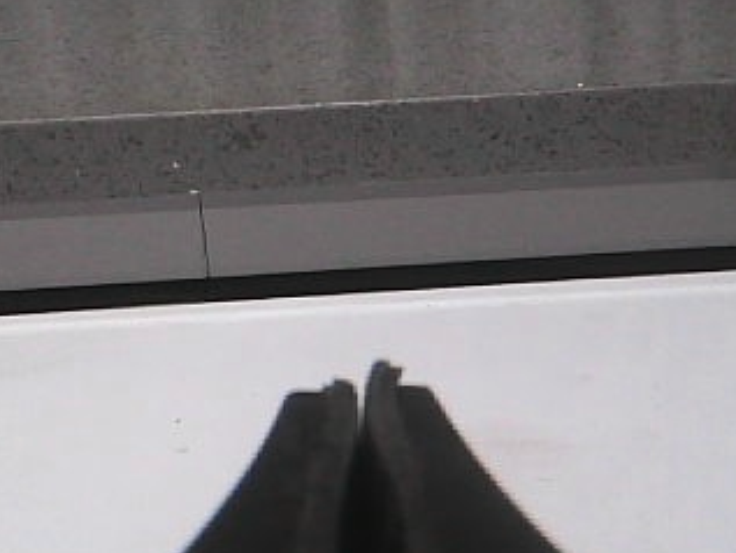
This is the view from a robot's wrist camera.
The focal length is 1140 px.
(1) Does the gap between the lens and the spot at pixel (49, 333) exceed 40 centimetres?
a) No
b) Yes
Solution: b)
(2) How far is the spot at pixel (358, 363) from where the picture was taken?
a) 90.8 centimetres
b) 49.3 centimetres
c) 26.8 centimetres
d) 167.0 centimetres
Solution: b)
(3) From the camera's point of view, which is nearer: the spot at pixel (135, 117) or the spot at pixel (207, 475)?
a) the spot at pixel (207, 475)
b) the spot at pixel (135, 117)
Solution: a)
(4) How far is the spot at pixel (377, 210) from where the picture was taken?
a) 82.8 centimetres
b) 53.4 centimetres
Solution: b)
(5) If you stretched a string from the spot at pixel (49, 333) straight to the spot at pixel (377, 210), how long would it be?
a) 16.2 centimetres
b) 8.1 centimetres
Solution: a)
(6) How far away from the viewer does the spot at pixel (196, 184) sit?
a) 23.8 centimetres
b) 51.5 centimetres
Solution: b)
